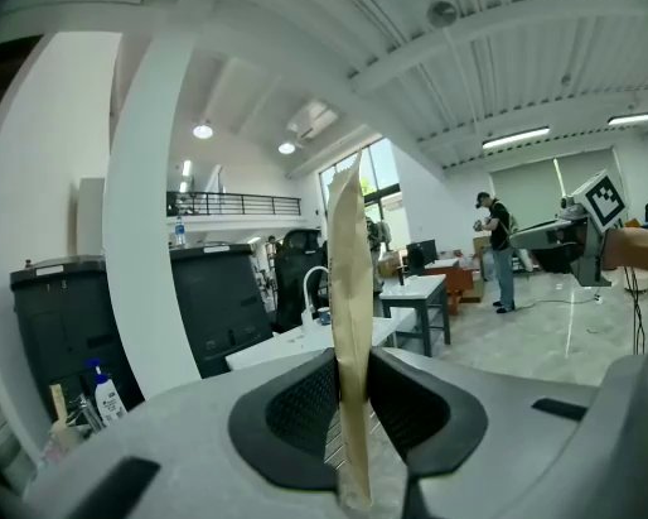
**Question:** Checking: how far is the spot at x=409, y=219 from my camera right now (m)? Tell me briefly.
**Answer:** Somewhere near 4.88 m.

**Question:** From where the camera sits, does the tube at x=347, y=297 lie nearer than the spot at x=309, y=288?
**Answer:** yes

**Question:** how far away is the spot at x=462, y=350 from the camera in this shot
Report lengths in m. Answer in a sentence.
**Answer:** Its depth is about 1.56 m.

